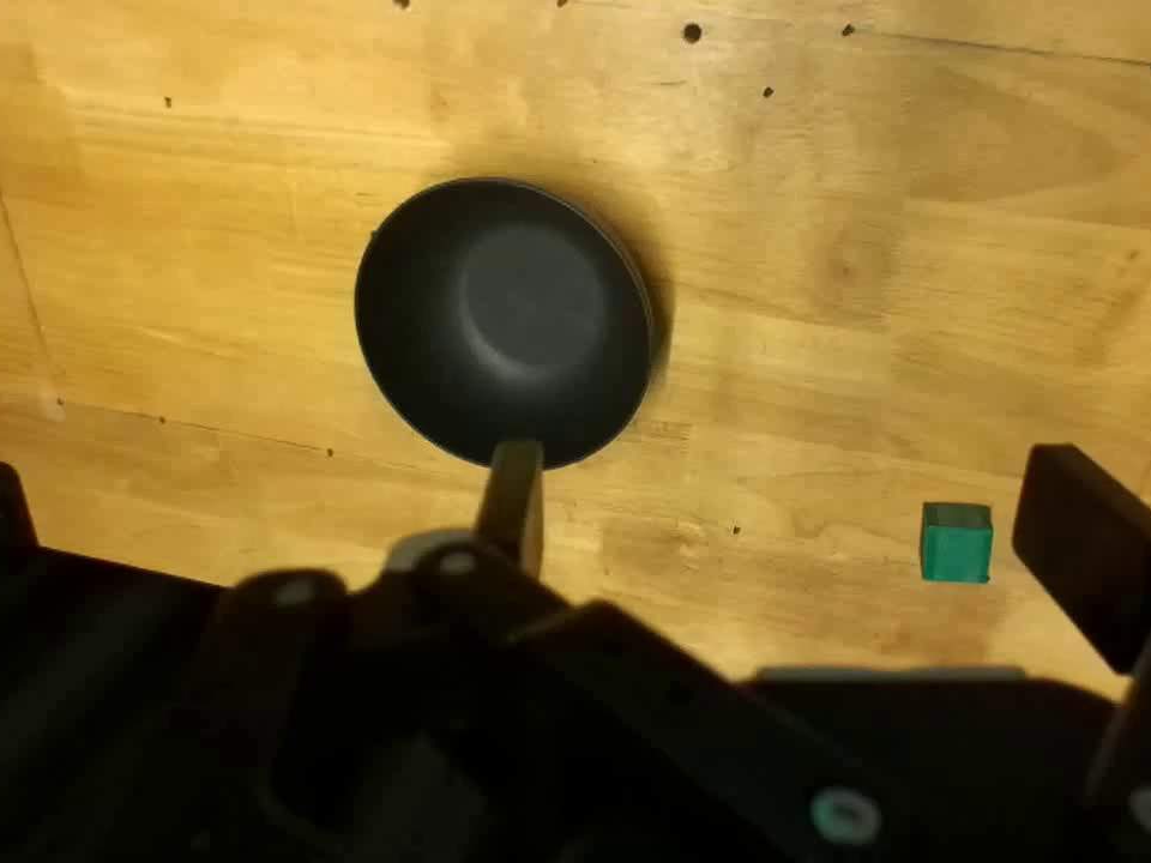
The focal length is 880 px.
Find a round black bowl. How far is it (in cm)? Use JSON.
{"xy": [510, 318], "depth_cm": 55.2}
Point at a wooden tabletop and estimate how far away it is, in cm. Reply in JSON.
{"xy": [790, 300], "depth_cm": 50.9}
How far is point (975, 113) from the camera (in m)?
0.447
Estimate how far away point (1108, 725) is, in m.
0.079
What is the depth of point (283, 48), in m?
0.520
